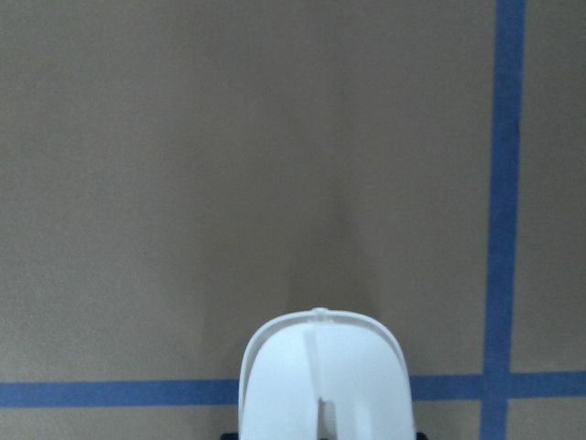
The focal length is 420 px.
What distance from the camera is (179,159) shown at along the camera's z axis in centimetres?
16.9

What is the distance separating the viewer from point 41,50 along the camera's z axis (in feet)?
0.540

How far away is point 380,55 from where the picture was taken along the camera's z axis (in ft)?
0.538

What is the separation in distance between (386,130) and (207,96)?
0.071 metres

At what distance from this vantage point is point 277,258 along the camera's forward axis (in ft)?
0.562

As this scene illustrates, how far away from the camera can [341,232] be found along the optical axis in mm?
170

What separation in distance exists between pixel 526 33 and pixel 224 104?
12.0 centimetres

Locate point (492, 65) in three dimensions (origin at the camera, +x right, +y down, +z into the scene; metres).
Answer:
(0.077, -0.061, 0.165)

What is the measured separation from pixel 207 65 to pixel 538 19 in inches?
5.11

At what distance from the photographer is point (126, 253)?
0.568ft

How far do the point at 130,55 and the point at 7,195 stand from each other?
0.247 ft

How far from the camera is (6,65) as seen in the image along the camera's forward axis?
0.165 metres

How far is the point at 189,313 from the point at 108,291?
0.114 feet

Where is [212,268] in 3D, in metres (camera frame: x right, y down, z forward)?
(-0.033, 0.019, 0.173)

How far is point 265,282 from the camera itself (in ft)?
0.567

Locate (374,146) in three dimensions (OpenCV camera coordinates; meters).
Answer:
(0.032, -0.030, 0.167)

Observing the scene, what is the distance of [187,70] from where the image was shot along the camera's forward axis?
0.166 metres

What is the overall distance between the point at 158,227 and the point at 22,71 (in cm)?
8.0
